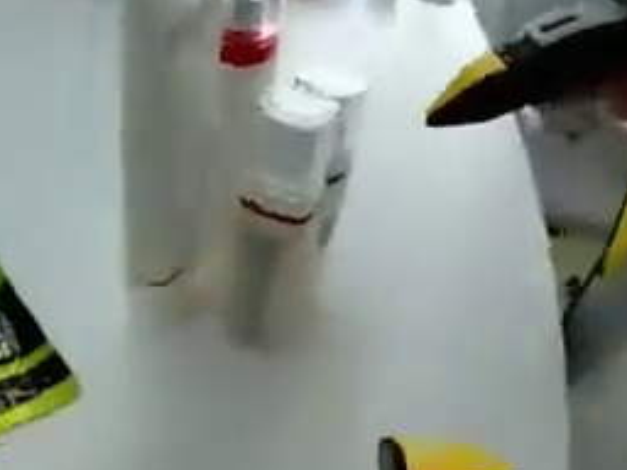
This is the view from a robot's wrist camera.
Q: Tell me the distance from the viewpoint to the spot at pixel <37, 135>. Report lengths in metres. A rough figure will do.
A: 0.35 m.
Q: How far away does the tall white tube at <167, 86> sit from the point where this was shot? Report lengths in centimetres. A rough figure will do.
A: 17 cm.
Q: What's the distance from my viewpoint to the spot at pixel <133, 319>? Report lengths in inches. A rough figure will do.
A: 10 in.
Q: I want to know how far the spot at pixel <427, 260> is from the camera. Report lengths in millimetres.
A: 337 mm.
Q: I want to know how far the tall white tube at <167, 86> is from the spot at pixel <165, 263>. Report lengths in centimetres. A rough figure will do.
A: 8 cm.
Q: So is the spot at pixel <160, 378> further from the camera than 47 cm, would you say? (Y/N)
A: N.
